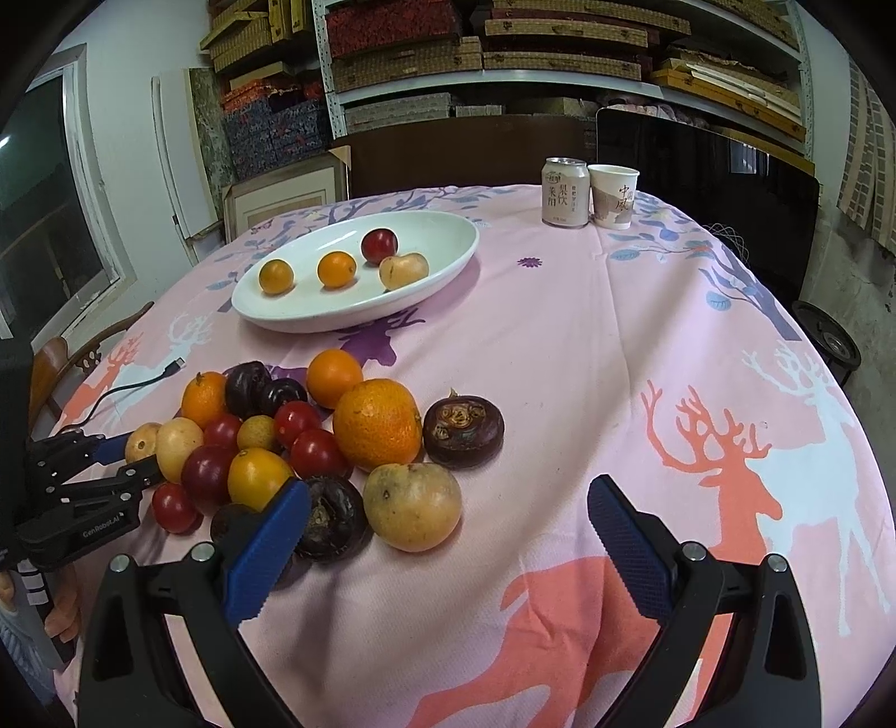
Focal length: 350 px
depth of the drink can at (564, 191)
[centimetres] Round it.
37 centimetres

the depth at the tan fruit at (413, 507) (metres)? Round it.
0.13 metres

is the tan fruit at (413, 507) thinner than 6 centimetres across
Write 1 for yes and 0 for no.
1

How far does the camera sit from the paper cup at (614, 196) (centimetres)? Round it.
36 centimetres

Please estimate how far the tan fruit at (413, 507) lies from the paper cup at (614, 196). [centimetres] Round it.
44 centimetres

